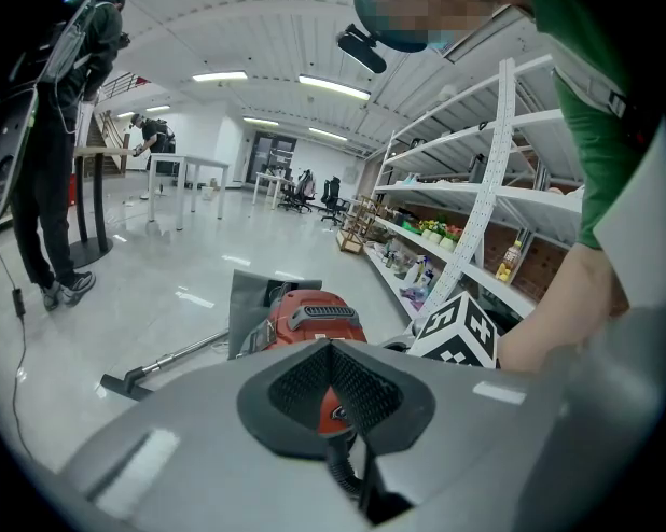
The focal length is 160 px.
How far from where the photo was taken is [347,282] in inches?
57.90

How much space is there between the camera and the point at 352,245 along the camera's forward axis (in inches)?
87.86

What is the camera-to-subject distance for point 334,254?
2035 mm

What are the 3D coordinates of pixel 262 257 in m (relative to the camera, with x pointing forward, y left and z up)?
(1.389, 0.636, 0.071)

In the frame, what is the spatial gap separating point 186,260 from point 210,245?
0.346 meters

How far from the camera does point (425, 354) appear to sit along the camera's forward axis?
5.43 inches

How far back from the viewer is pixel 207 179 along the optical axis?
12.478 feet

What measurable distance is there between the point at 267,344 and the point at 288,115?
5994 millimetres

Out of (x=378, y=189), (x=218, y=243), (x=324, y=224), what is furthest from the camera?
(x=324, y=224)

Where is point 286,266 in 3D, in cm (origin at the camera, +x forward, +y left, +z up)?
(139.0, 41.1, -0.6)

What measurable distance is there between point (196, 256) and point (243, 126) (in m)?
5.966

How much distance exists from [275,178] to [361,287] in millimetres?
3146

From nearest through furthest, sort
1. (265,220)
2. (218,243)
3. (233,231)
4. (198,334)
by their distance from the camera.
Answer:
(198,334)
(218,243)
(233,231)
(265,220)

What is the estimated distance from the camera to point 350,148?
5007mm

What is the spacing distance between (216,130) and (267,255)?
16.163 feet

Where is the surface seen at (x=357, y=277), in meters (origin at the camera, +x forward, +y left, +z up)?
(1.639, -0.246, -0.115)

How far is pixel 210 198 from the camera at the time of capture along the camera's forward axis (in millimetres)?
2872

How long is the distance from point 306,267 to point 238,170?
6055mm

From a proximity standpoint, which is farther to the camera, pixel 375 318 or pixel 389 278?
pixel 389 278

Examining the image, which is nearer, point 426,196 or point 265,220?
point 426,196

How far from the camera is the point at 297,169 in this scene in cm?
532.8

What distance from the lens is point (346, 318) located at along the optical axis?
318mm
